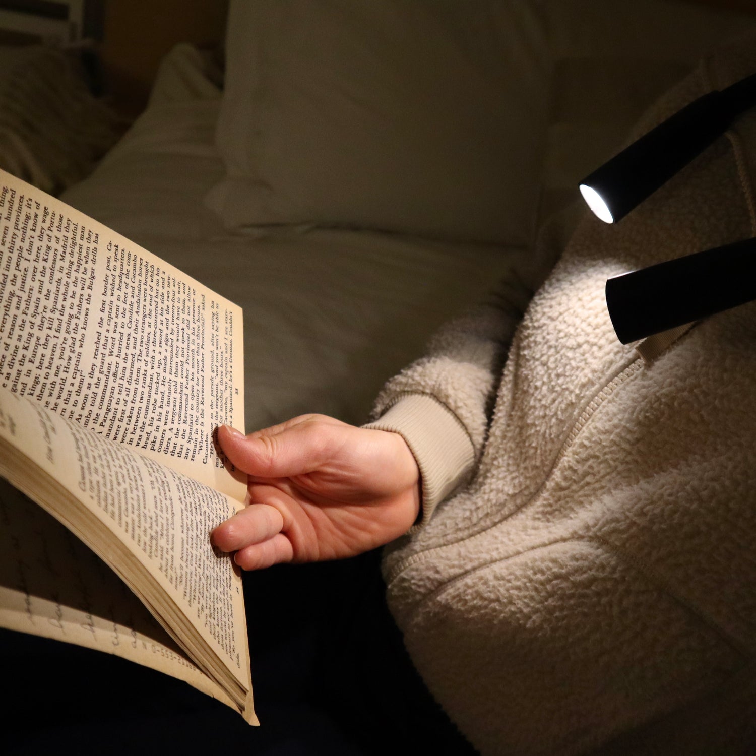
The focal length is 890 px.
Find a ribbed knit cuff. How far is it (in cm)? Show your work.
Location: (430, 445)
Endpoints: (407, 394), (450, 492)
Size in the image = √((450 - 407)² + (492 - 394)²) = 107 px
True size ≈ 8.5 cm
Depth = focal length × true size / size in the image = 890 × 8.5 / 107 = 70.7 cm
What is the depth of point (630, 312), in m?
0.56
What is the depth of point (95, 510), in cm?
47.7
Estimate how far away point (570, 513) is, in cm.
62.6
